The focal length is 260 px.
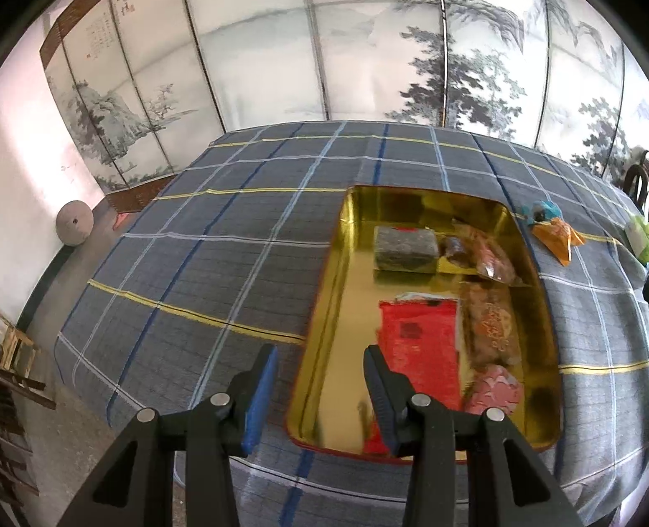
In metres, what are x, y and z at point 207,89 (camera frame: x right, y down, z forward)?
(-0.528, -0.818, 0.892)

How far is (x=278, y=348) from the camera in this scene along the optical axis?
0.200m

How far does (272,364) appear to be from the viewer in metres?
0.103

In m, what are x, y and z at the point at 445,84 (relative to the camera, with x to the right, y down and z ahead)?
(0.460, -0.696, 0.723)

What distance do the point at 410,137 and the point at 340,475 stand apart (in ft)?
1.801

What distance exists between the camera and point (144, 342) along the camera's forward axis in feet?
0.703

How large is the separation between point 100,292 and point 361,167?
1.488ft

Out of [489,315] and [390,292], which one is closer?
[489,315]

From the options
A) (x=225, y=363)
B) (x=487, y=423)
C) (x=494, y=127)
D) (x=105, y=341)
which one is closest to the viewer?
(x=487, y=423)

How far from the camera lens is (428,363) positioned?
0.147 meters

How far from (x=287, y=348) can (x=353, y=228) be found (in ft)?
0.472

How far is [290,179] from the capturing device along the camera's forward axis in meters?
0.382

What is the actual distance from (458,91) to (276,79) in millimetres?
736

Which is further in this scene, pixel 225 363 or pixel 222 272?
pixel 222 272

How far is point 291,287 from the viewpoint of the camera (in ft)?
0.792

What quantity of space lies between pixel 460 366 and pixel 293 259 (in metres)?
0.187

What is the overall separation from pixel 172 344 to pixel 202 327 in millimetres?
37

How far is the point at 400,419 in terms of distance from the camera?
0.067 m

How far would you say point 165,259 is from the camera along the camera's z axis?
297 millimetres

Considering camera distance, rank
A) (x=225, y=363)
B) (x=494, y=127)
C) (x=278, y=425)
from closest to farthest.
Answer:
(x=278, y=425) < (x=225, y=363) < (x=494, y=127)

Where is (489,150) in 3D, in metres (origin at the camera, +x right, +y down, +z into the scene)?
(0.345, -0.243, 0.419)

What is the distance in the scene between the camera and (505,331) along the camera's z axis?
0.160m

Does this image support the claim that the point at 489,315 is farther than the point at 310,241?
No
